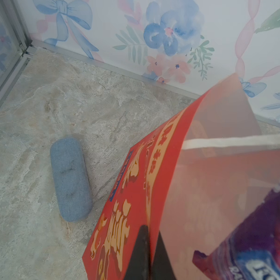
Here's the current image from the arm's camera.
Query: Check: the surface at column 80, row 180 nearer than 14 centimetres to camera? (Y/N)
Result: N.
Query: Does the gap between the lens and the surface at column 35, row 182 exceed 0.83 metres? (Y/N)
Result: N.
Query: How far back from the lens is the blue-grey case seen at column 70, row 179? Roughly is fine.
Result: 32 centimetres.
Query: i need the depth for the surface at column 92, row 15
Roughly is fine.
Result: 41 centimetres.
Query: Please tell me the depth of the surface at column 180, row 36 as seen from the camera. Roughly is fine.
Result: 42 centimetres.
